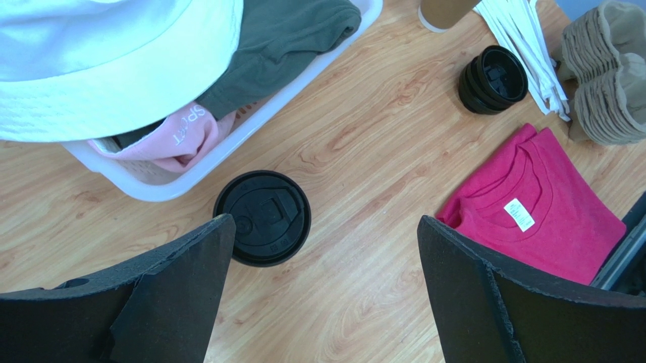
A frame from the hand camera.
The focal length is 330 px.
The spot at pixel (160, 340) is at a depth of 0.085 m.
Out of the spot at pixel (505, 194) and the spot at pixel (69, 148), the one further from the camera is the spot at pixel (505, 194).
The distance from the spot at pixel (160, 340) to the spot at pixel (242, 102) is 0.246 m.
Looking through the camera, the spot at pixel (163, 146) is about 0.270 m away.
